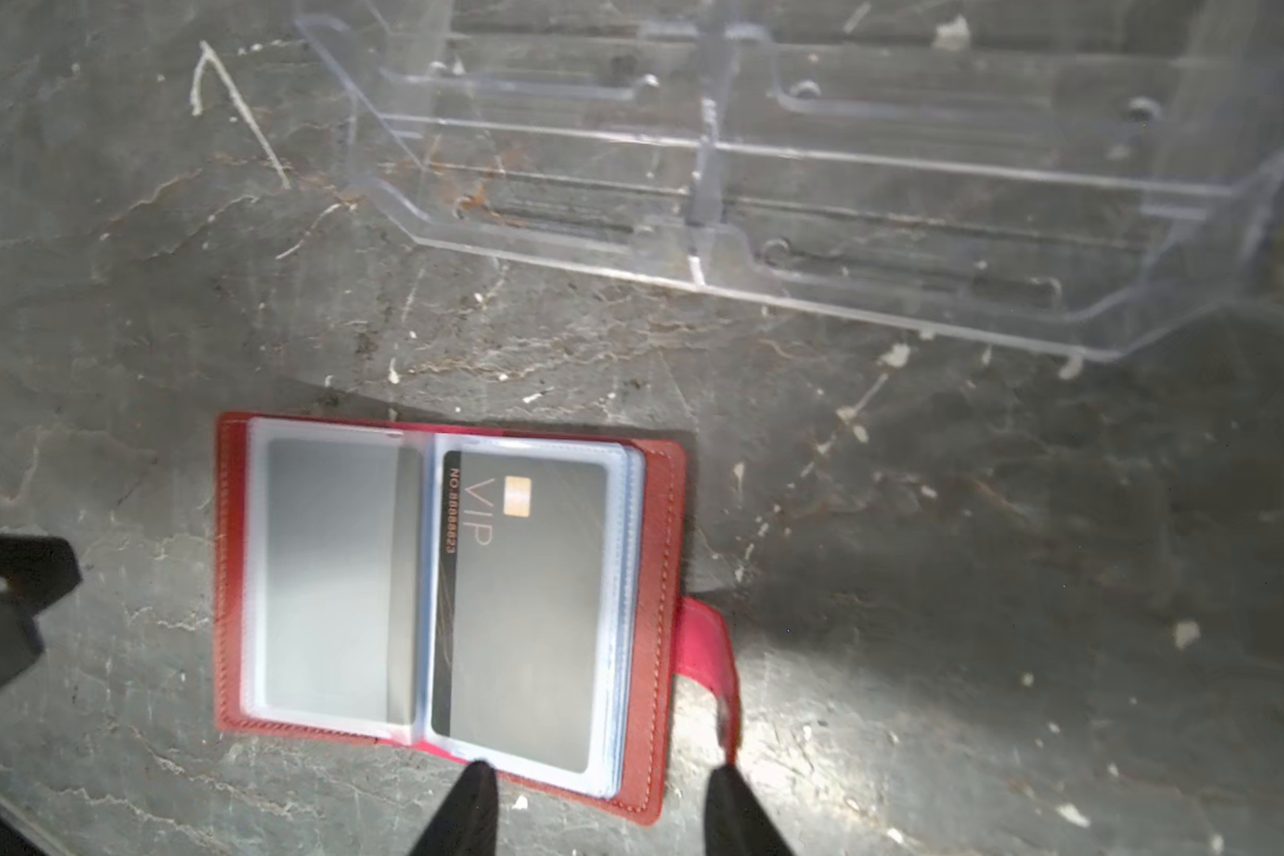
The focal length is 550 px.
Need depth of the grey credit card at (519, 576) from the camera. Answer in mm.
166 mm

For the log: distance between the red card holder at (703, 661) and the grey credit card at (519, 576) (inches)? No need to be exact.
2 in

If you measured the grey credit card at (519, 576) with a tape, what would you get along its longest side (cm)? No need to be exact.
9 cm

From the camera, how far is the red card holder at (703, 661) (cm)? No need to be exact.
16 cm

